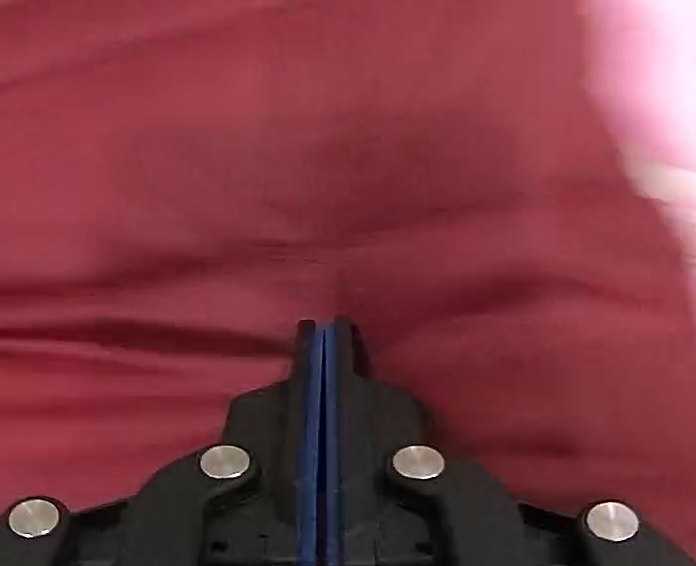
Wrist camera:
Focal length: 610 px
Quick one: depth of the spot at pixel (x=355, y=461)?

It's 8.3cm away.

What is the depth value of the spot at pixel (x=222, y=514)?

Maybe 7.4cm.

camera distance: the spot at pixel (x=432, y=525) less than the spot at pixel (x=262, y=405)? Answer yes or no.

Yes

What is the distance between the camera and the spot at pixel (x=274, y=534)?

Approximately 7.2cm.

How far is the spot at pixel (x=296, y=438) from where the picture was taken?

The camera is 8.5cm from the spot at pixel (x=296, y=438).

How far into the scene is the spot at pixel (x=332, y=470), counting from the camera?

Approximately 8.1cm.

